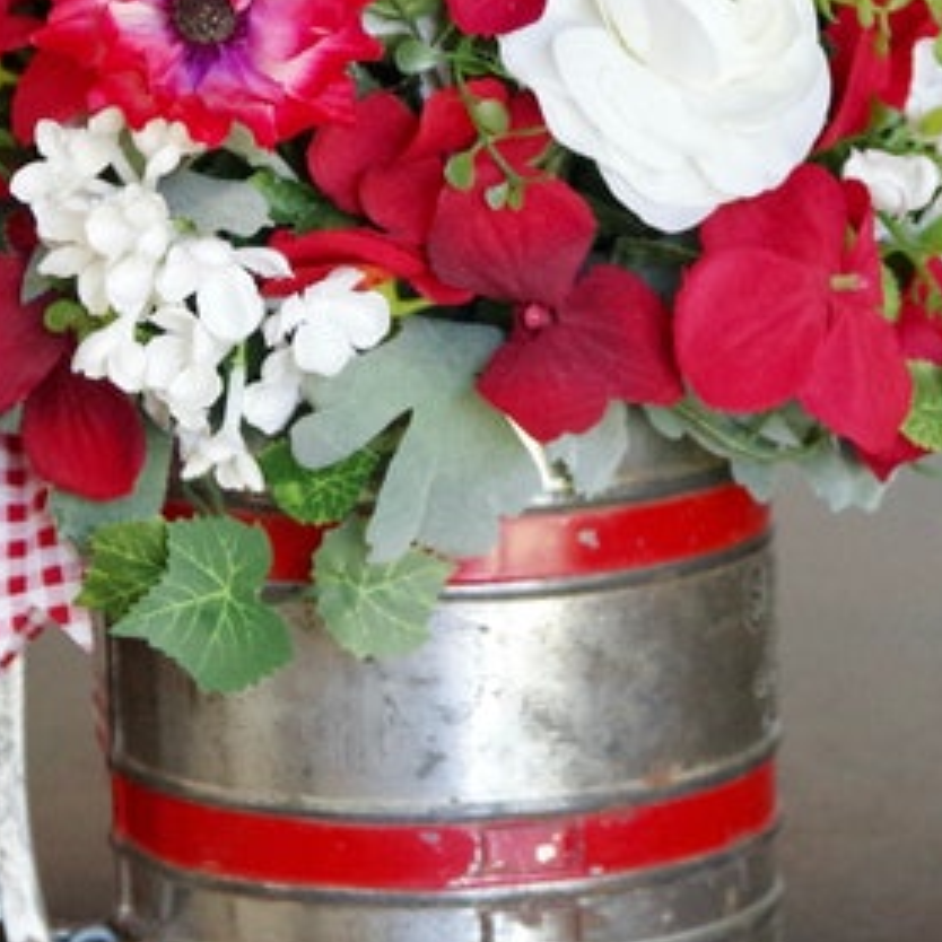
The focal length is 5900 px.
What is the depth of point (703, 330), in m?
0.977
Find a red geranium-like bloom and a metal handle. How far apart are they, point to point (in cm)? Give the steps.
Red geranium-like bloom: pixel (215, 5), depth ≈ 95.9 cm
Metal handle: pixel (5, 848), depth ≈ 105.9 cm
Offset in the image plane ≈ 15.4 cm
Depth offset = 105.9 - 95.9 = 10.0 cm
Straight-line distance = √(offset in the image plane² + depth offset²) = √(15.4² + 10.0²) = 18.4 cm
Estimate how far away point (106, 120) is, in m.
0.974
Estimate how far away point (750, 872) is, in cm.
105.9
